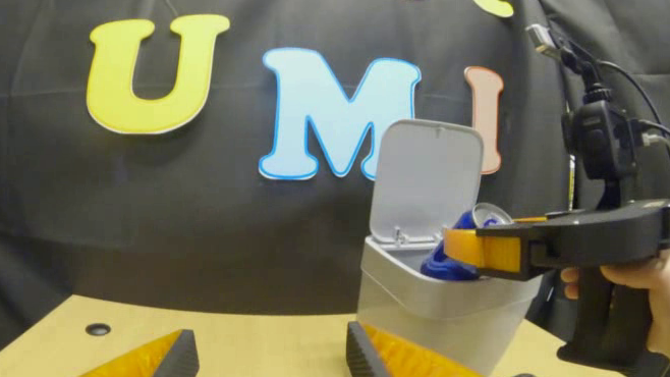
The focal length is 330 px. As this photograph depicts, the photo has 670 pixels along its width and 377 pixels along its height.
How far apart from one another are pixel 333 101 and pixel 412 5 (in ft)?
1.54

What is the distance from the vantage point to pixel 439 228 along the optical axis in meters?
0.57

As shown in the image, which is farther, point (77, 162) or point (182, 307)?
point (182, 307)

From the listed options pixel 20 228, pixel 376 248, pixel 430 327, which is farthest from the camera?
pixel 20 228

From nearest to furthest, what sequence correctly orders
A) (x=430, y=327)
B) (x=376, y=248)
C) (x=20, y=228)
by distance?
1. (x=430, y=327)
2. (x=376, y=248)
3. (x=20, y=228)

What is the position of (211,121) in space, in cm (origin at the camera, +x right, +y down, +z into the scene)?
(-28.0, -17.7, 69.5)

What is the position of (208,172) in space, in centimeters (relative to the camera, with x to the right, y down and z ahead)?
(-28.8, -4.2, 70.3)

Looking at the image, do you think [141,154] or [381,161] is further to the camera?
[141,154]

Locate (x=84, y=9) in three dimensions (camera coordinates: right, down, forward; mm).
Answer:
(-643, -572, 559)

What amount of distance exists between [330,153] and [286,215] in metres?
0.20

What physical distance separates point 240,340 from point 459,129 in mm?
657

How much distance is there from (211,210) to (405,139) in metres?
0.47

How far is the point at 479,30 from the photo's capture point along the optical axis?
35.80 inches

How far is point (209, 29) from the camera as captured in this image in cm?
67.1

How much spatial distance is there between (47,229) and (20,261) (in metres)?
0.17

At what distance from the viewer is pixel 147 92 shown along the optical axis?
644 mm

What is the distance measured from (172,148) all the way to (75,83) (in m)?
0.34

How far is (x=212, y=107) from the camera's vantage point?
0.69 meters

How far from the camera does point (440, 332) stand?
32.8 centimetres

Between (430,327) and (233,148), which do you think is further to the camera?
(233,148)

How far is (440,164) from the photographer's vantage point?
1.816 feet

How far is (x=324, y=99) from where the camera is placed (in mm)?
754

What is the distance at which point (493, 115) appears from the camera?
3.000 ft
